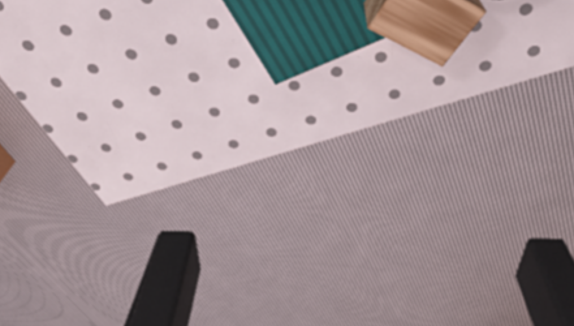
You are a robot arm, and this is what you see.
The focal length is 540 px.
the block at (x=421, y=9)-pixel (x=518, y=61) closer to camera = The block at (x=421, y=9).
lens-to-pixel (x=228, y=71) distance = 16 in.
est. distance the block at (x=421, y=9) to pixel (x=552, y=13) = 4 in.
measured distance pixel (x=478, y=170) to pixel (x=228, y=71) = 43 in.
